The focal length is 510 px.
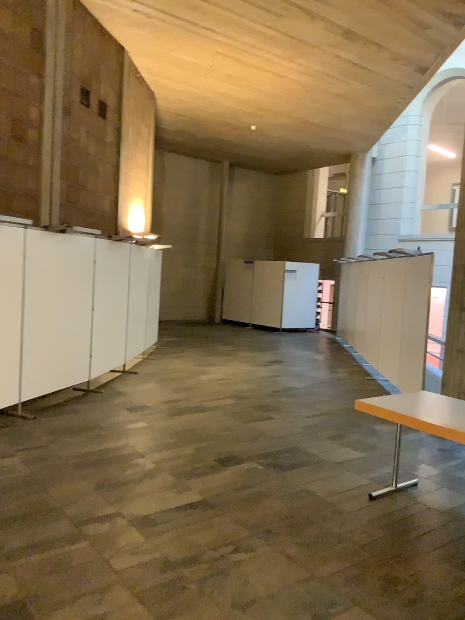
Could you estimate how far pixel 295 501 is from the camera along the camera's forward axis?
12.0 ft

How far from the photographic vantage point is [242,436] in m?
4.95

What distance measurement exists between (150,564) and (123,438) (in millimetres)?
2003

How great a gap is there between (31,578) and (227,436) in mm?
2525

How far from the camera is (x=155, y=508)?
3436 mm

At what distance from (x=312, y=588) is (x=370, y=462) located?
193 cm

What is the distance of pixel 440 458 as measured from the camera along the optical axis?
4.64 meters

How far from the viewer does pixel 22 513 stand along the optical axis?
10.7 ft

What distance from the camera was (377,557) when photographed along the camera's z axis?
118 inches

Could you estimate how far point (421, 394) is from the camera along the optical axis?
13.5 feet

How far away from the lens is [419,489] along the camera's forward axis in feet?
13.1

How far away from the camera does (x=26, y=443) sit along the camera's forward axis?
444 centimetres

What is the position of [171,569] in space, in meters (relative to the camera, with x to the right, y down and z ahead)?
(-0.32, 1.43, 2.77)

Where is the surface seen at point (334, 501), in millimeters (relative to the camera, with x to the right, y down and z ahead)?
(737, 1422, 3688)

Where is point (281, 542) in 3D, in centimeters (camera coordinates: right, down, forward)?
(30, 144, 310)
